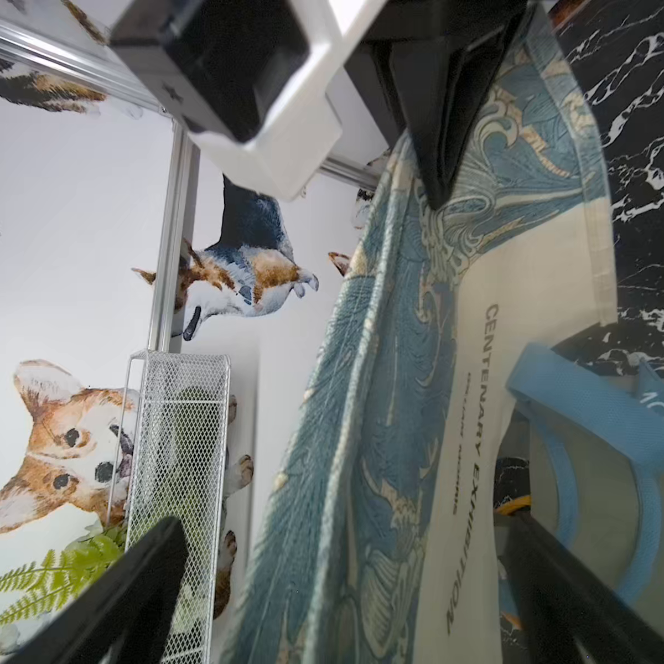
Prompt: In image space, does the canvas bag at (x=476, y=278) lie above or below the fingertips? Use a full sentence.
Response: In the 2D image, the canvas bag at (x=476, y=278) is above the fingertips.

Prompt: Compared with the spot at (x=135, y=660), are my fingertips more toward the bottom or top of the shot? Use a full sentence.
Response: The fingertips are closer to the top edge than the spot at (x=135, y=660).

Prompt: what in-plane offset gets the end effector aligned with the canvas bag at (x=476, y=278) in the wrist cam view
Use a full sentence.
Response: In the wrist camera view, aligning the jaws with the canvas bag at (x=476, y=278) takes a move of 3 in to the right and 1 in up.

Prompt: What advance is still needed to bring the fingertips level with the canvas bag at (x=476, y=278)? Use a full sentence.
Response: To be level with the canvas bag at (x=476, y=278), the gripper must still advance 6 in.

